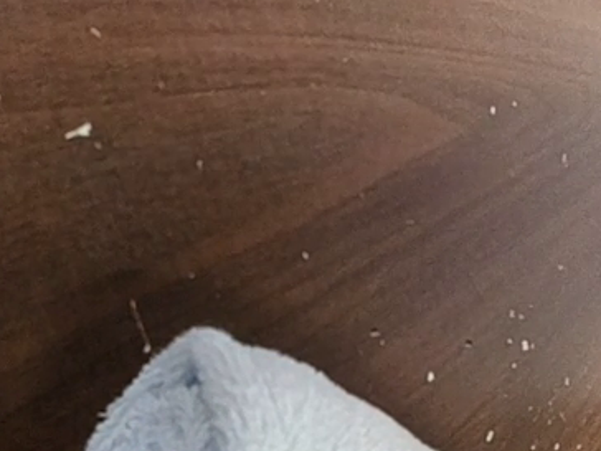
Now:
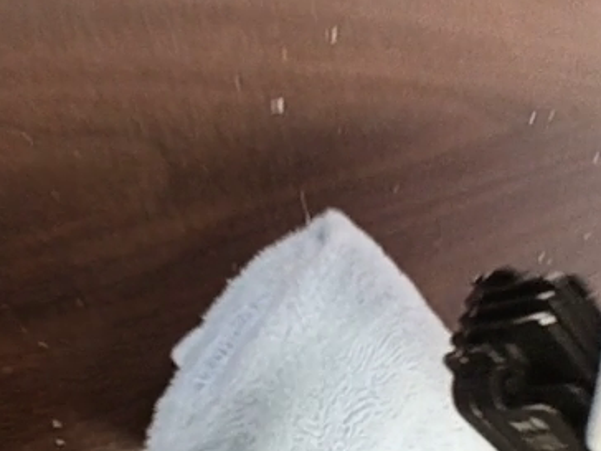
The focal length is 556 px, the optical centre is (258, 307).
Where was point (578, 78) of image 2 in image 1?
[538, 51]
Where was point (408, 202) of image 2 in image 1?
[326, 275]
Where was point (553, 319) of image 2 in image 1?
moved
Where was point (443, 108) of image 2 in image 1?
[374, 105]
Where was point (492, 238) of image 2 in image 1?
[451, 304]
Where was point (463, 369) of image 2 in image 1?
on the gripper
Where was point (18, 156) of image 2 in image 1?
out of view
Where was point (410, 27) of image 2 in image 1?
out of view
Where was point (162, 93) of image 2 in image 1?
out of view
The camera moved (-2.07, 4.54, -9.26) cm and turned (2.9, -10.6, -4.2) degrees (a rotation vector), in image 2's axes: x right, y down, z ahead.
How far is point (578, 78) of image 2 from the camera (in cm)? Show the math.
In image 1: (538, 51)
Lens distortion: too large to triangulate
Depth by eye ~ 29.8 cm
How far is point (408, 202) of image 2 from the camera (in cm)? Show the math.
In image 1: (326, 275)
Lens distortion: too large to triangulate
Depth by eye ~ 22.5 cm
